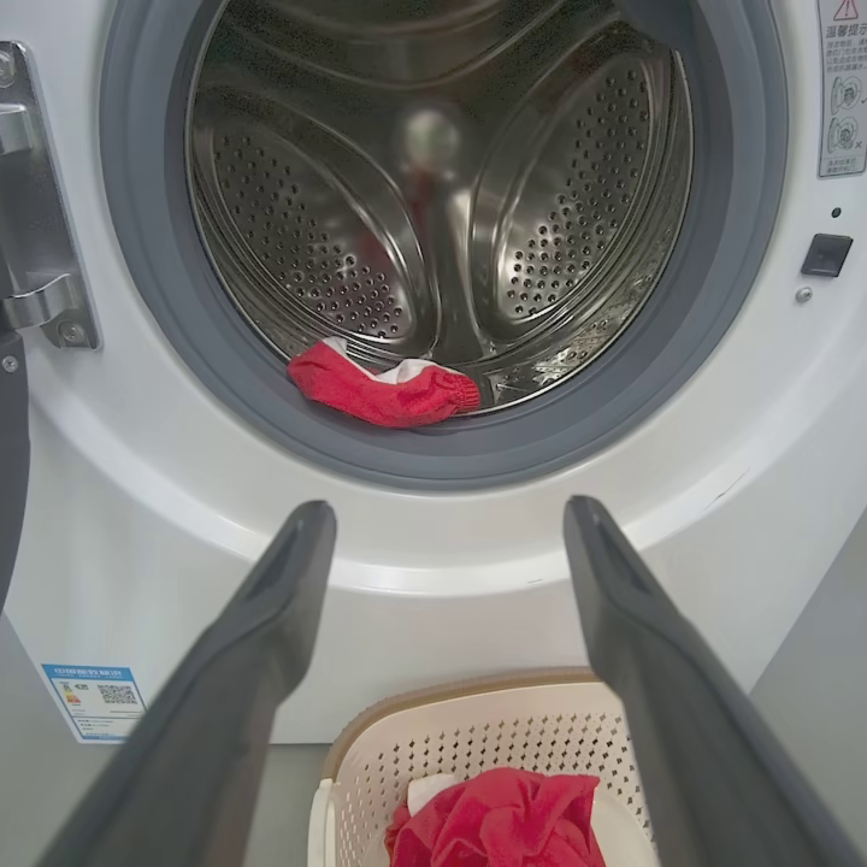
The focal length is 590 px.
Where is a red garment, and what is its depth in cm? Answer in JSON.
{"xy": [407, 395], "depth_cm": 40.2}
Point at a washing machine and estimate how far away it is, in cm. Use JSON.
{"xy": [654, 206], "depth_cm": 33.5}
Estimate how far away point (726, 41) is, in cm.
25.7
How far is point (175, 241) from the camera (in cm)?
29.5
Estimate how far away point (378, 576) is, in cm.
41.7
